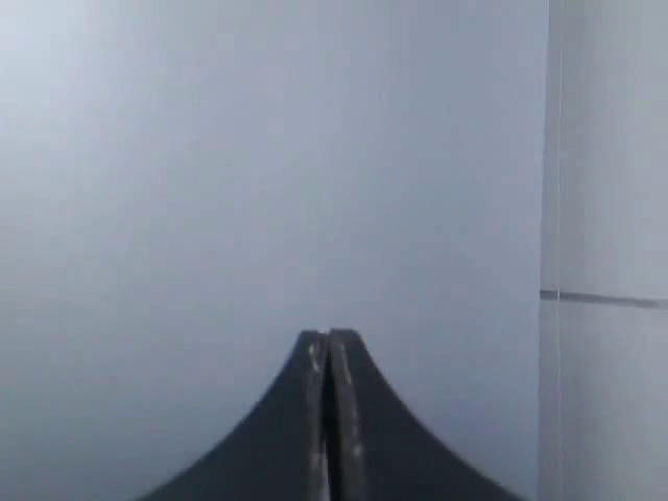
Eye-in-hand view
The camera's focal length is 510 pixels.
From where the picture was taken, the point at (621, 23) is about 0.539m away.
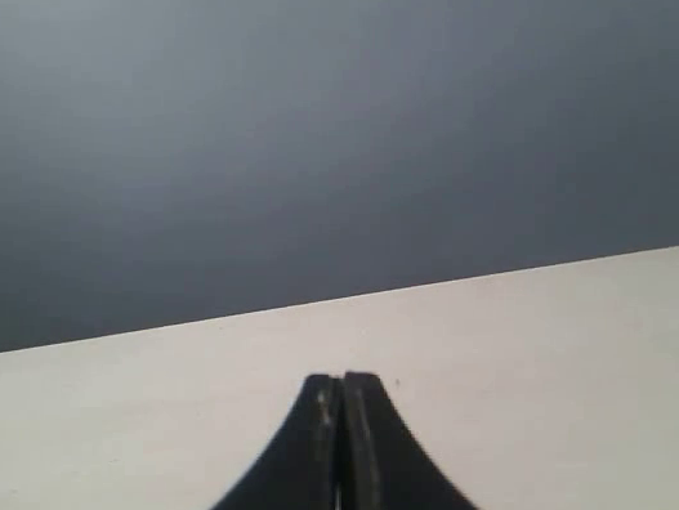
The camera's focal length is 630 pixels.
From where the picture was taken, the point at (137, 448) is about 0.608m away.
